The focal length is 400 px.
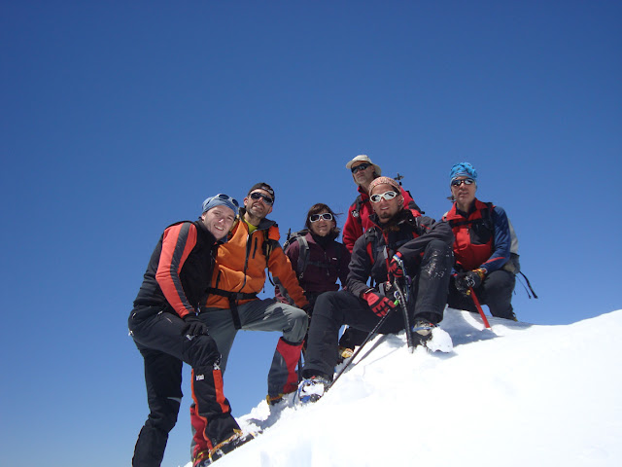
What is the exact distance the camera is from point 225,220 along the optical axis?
5.11 m

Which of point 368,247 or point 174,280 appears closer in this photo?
point 174,280

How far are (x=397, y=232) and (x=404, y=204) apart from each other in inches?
47.1

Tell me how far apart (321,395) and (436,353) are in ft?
4.26

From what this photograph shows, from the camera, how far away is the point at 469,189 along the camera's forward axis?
6125 millimetres

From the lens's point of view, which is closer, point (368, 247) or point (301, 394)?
point (301, 394)

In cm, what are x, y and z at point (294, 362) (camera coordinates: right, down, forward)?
(-22, 178, 554)

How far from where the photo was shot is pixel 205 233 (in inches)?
195

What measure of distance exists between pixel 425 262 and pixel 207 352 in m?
2.57

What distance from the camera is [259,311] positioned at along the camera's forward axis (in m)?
5.45

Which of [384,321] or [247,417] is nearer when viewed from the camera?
[384,321]

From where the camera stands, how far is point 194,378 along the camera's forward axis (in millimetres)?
4062

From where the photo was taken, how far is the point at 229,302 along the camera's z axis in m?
5.51

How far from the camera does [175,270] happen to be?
4.45m

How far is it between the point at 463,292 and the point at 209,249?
344 cm

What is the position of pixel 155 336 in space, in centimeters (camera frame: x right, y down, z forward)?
(-165, 108, 425)

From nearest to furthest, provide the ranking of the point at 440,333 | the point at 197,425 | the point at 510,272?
1. the point at 440,333
2. the point at 197,425
3. the point at 510,272

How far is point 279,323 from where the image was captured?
5430 mm

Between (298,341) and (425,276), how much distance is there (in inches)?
79.7

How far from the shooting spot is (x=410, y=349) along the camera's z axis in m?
4.31

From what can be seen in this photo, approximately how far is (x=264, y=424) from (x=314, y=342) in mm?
1349

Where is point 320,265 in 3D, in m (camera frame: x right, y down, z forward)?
(0.16, 0.55, 7.01)

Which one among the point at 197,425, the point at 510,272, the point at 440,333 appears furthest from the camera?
the point at 510,272
